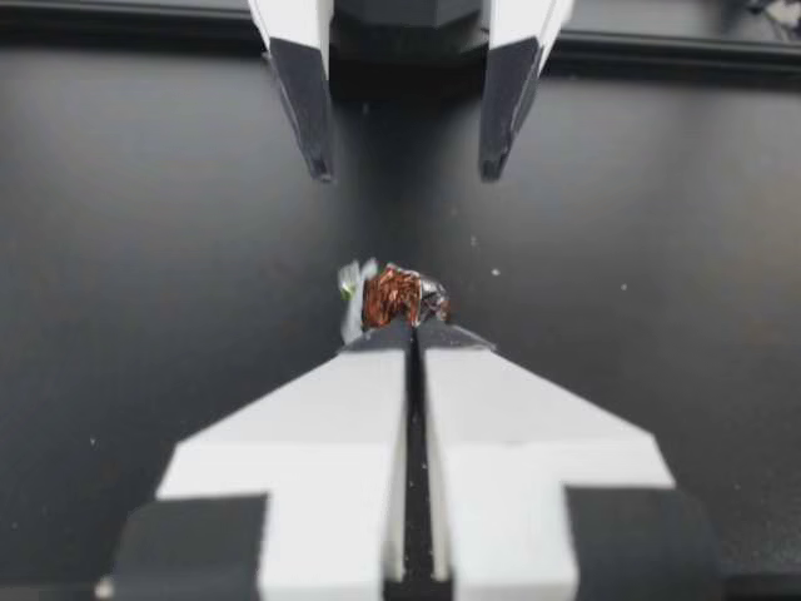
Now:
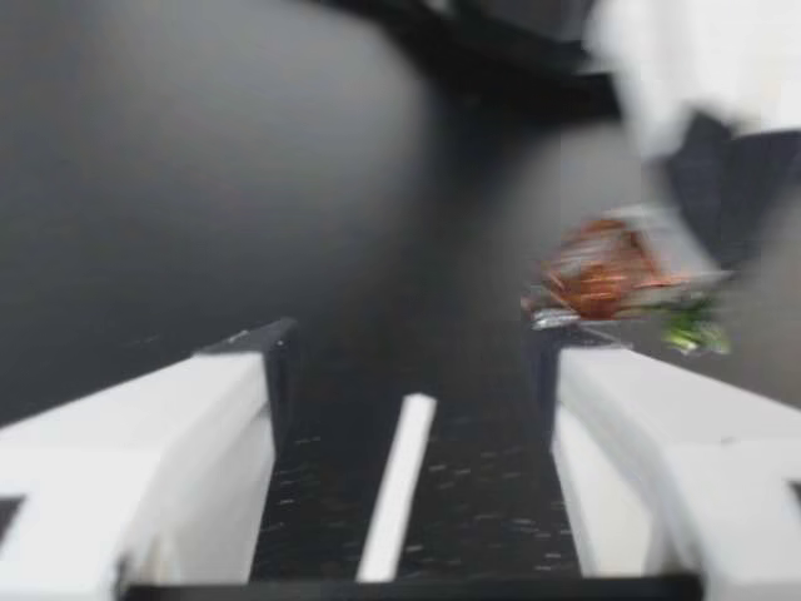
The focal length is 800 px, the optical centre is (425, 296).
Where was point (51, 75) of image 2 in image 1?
out of view
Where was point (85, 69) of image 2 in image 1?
out of view
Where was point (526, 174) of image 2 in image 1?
[438, 162]
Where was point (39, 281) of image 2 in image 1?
out of view
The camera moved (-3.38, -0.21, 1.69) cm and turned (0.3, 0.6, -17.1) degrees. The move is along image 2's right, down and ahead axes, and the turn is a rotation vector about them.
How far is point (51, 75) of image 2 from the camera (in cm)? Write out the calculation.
Match in image 1: out of view, so can't triangulate
Depth ≈ 42.0 cm
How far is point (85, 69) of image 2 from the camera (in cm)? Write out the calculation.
Match in image 1: out of view, so can't triangulate
Depth ≈ 43.1 cm
